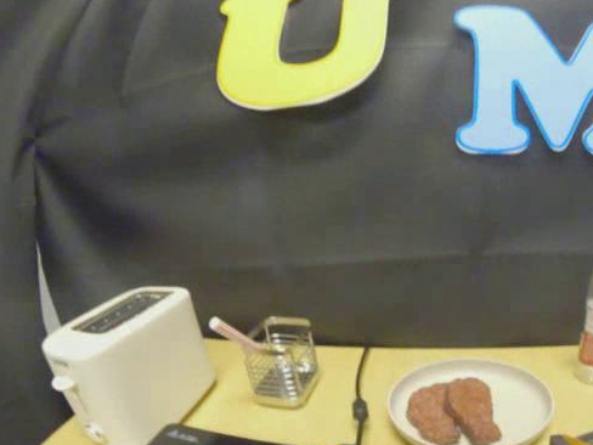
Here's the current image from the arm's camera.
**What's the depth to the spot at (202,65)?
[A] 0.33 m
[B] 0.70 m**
B

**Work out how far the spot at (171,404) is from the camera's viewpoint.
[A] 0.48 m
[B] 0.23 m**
A

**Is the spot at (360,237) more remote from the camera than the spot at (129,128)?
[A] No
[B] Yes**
A

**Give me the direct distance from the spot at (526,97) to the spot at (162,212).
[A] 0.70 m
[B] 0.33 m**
A

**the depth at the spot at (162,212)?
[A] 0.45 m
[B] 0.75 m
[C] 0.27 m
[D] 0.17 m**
B

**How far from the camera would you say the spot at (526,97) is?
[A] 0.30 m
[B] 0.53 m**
B

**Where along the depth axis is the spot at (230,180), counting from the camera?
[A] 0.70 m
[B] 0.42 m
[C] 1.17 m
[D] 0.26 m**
A

